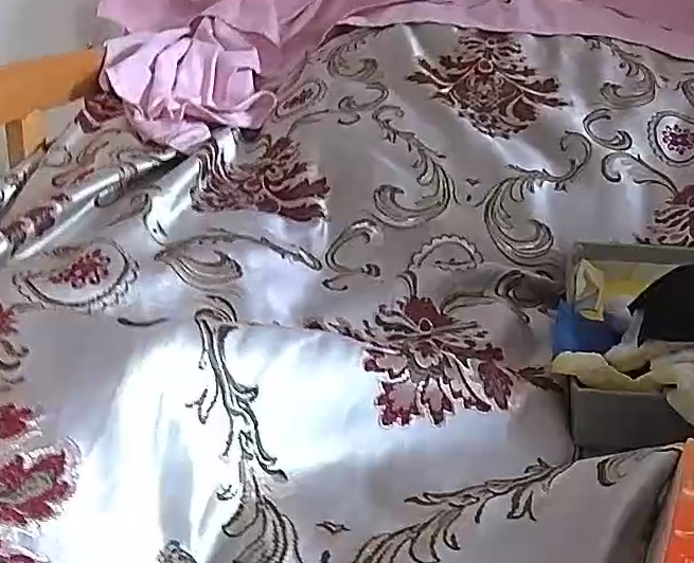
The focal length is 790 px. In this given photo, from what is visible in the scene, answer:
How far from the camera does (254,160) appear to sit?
77.2 cm

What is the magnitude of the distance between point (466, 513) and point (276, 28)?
824 millimetres

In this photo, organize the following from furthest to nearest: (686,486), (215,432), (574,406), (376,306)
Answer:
1. (376,306)
2. (574,406)
3. (215,432)
4. (686,486)

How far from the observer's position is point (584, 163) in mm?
706

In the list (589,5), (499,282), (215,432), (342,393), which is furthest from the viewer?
(589,5)

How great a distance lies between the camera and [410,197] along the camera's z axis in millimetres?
668

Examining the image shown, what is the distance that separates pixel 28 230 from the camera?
1.658ft

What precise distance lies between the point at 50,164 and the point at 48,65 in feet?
0.502

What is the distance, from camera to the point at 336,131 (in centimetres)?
74.1

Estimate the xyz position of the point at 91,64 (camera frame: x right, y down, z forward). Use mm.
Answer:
(-303, -269, 890)

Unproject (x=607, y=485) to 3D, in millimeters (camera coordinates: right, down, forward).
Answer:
(120, 92, 343)

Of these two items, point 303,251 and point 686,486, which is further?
point 303,251

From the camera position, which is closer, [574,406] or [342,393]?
[342,393]

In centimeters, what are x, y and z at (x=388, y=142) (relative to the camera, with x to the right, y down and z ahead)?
(3.5, -12.8, 71.8)

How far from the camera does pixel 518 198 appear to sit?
0.668 meters

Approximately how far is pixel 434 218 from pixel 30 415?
0.427 meters

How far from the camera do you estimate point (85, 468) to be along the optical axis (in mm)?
278

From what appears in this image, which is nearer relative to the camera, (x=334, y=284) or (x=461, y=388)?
(x=461, y=388)

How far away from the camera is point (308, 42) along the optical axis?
1010mm

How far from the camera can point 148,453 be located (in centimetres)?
30.3

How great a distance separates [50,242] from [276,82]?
490 millimetres

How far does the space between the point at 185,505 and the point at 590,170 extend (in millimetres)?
519

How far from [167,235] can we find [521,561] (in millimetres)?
328
